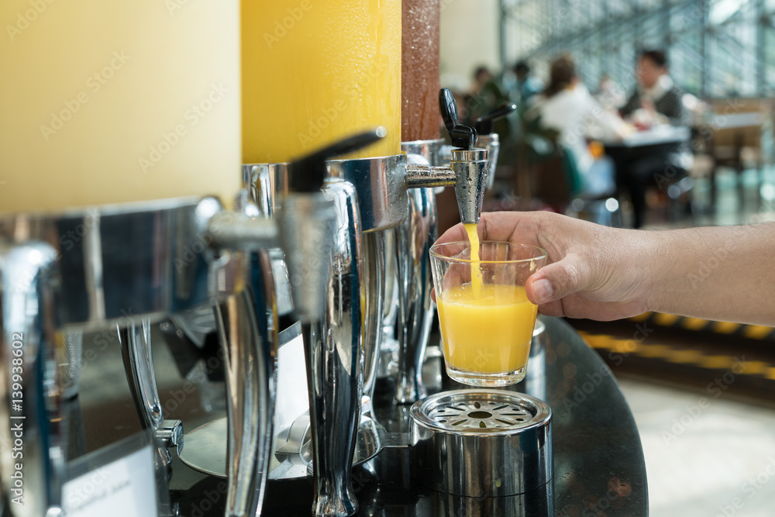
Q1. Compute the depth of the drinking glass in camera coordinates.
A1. 78.3 cm

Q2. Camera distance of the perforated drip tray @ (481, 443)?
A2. 76.0 cm

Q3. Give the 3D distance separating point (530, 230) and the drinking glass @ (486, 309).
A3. 16.9 cm

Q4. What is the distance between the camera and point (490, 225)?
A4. 95.4 cm

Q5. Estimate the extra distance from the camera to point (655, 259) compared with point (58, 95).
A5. 34.8 cm

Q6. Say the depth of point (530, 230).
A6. 93.2 cm

